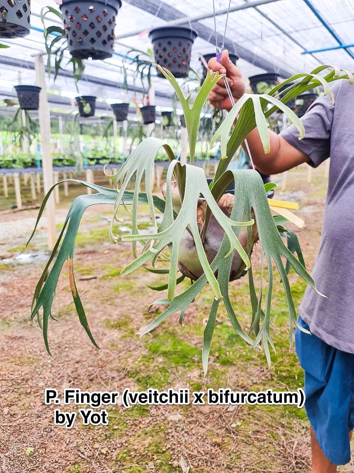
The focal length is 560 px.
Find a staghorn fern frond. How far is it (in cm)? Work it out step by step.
Location: (223, 265)
Endpoints: (204, 371), (260, 177)
Apparent size = sqrt((260 - 204)^2 + (371 - 177)^2) = 202 px
Actual size ≈ 41.0 cm
Distance = focal length * actual size / apparent size = 560 * 41.0 / 202 = 113.7 cm
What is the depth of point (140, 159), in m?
1.177
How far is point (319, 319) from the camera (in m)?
1.416
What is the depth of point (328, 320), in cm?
138.9
